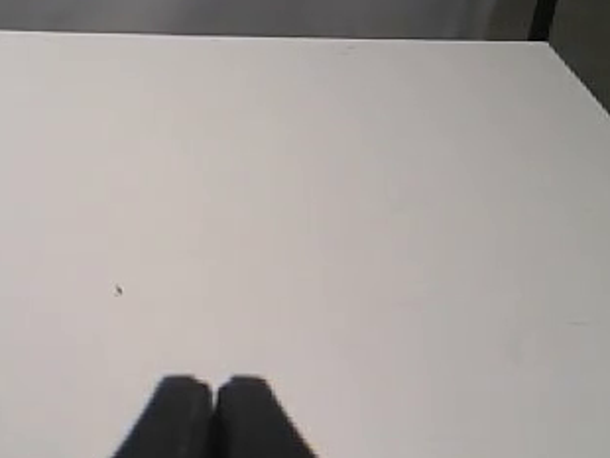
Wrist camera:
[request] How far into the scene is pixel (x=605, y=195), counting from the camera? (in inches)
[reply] 21.1 inches.
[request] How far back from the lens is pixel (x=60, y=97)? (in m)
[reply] 0.570 metres.
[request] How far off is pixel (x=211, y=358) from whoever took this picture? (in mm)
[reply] 387 millimetres.
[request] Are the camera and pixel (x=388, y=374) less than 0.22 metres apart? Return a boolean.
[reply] False
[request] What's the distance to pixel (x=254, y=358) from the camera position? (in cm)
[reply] 39.1 centimetres.
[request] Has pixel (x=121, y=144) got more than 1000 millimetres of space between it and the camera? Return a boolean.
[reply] False
